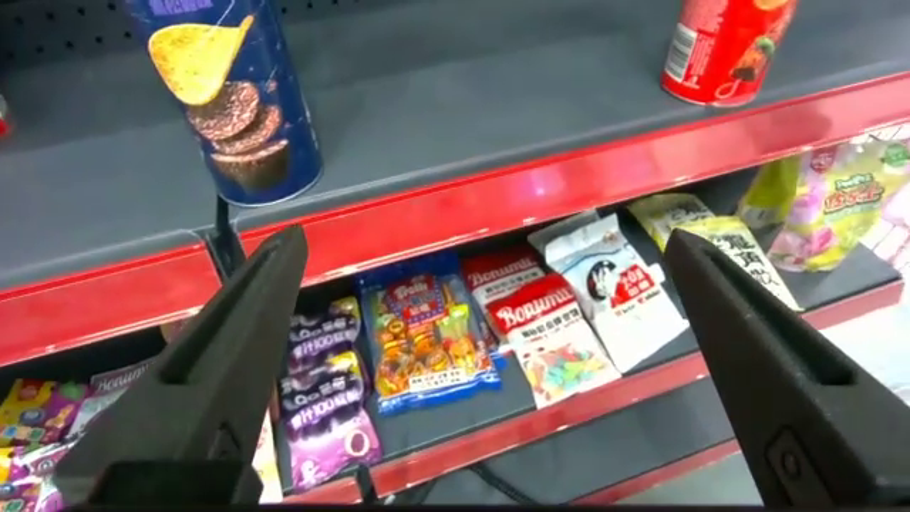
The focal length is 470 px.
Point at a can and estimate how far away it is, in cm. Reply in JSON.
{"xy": [728, 34], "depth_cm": 29.1}
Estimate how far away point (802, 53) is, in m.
0.36
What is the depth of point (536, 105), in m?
0.33
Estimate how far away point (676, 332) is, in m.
0.66
